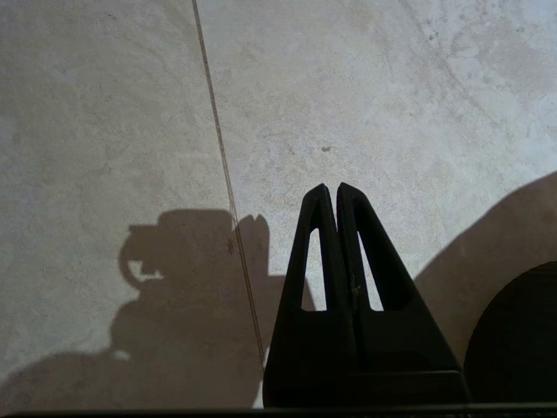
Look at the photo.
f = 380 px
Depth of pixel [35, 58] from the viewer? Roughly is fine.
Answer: 27 cm
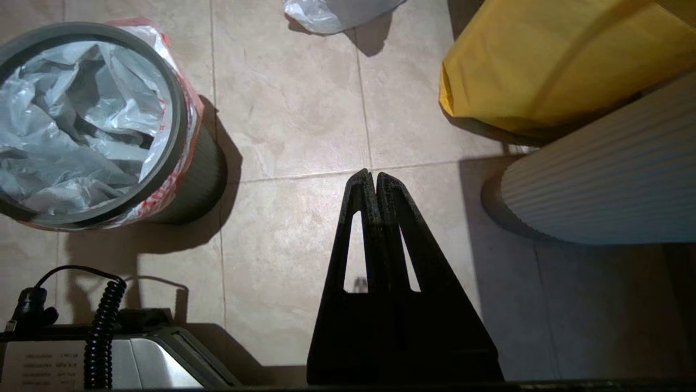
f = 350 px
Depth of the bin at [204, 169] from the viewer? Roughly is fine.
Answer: 57 cm
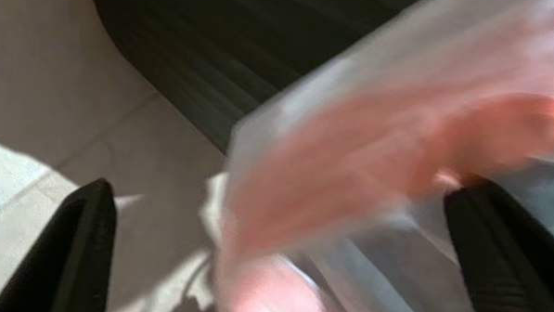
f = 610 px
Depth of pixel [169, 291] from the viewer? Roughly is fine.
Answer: 46 cm
